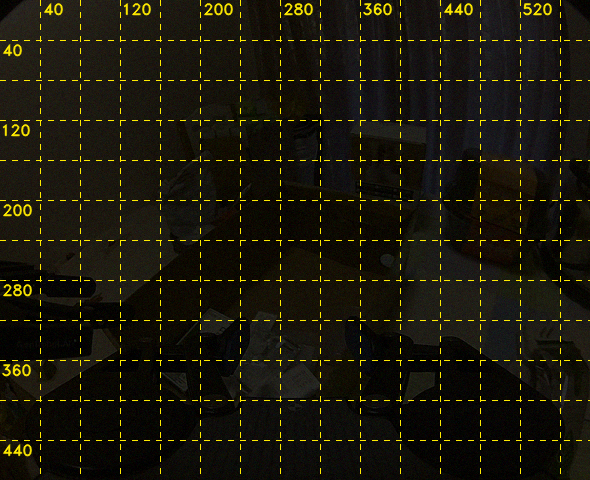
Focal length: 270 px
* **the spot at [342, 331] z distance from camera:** 0.35 metres
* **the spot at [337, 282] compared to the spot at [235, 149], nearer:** the spot at [337, 282]
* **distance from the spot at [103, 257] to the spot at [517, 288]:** 1.43 metres
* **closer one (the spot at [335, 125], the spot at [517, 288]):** the spot at [517, 288]
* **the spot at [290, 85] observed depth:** 1.50 metres
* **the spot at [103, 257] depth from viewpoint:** 1.05 metres
